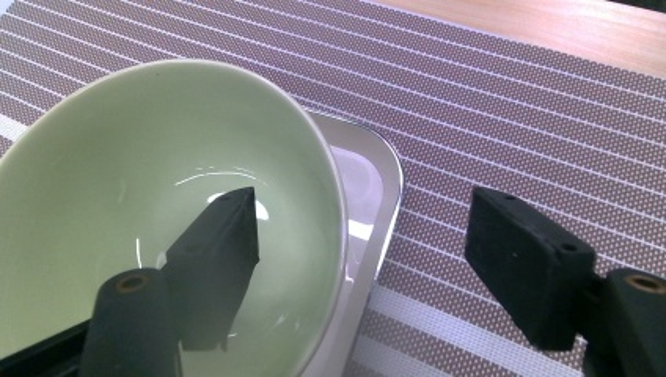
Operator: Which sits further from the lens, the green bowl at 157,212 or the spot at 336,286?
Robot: The green bowl at 157,212.
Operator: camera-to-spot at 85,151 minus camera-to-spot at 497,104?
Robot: Around -5.1 cm.
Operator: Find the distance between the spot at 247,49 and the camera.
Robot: Around 20.4 cm.
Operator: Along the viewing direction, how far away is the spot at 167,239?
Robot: Around 16.3 cm.
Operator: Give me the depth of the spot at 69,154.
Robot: Around 12.5 cm.
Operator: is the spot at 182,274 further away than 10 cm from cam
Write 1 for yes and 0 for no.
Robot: 0
